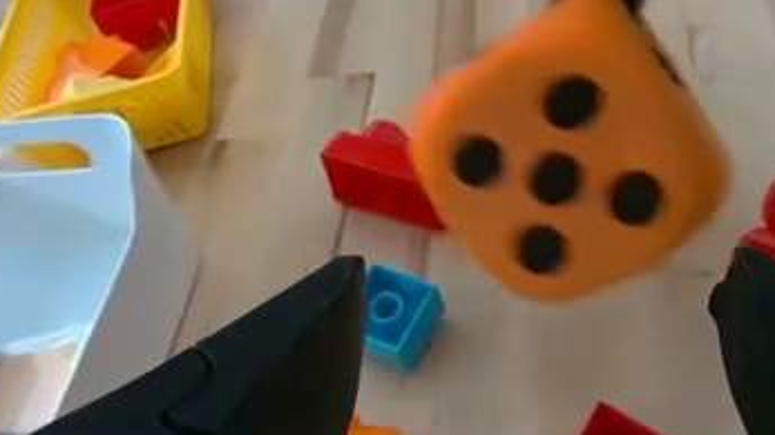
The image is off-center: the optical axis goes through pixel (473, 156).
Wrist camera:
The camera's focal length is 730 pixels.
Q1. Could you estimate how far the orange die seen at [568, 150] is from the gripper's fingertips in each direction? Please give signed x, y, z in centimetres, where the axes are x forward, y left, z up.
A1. (9.0, -1.6, 2.1)

